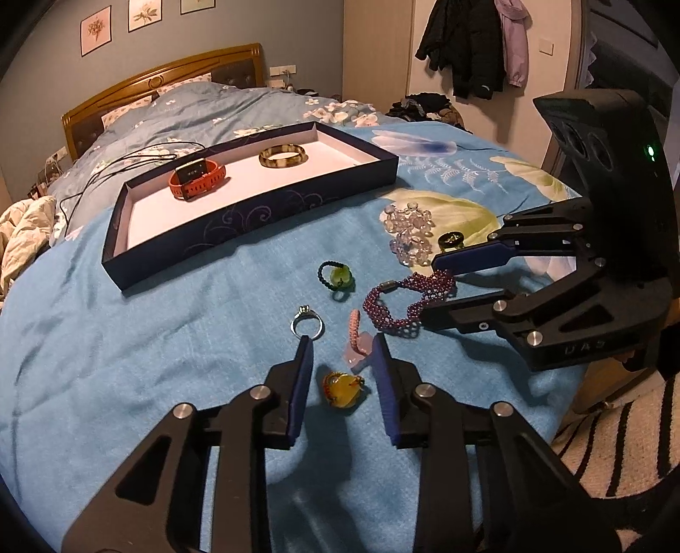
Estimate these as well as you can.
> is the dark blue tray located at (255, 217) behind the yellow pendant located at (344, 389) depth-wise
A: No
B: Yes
B
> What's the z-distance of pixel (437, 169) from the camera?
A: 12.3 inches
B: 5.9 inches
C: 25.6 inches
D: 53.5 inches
A
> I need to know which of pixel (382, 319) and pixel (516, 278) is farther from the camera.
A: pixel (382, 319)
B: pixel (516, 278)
B
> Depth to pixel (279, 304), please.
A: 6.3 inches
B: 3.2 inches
A
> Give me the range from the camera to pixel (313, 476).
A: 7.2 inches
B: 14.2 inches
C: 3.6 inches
C
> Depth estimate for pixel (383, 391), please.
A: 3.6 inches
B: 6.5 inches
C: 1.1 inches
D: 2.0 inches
A
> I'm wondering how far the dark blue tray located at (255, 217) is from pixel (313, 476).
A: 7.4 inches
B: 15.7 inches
A
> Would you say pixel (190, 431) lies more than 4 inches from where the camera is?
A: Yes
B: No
B
